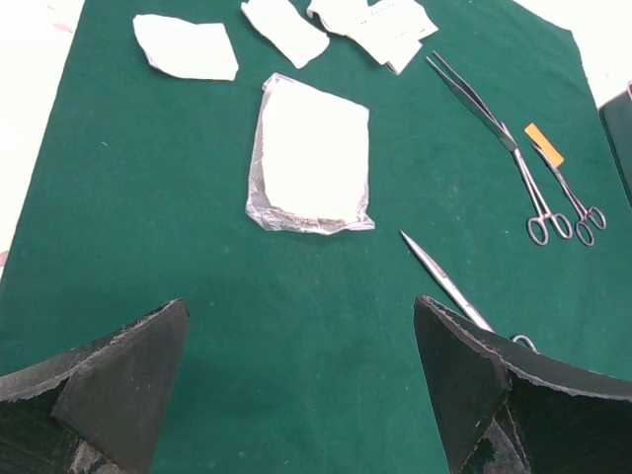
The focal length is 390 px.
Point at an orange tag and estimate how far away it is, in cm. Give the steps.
Pixel: (531, 130)
Endpoints: (527, 126), (560, 164)
Span in the image = √((560 − 527)² + (164 − 126)²) = 50 px
Physical span ≈ 5.9 cm
Depth = focal length × physical span ÷ span in the image = 390 × 5.9 ÷ 50 = 46.0 cm
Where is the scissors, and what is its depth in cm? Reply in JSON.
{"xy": [466, 94], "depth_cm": 40.0}
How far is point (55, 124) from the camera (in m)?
0.219
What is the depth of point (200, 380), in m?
0.206
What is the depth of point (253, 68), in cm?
29.5
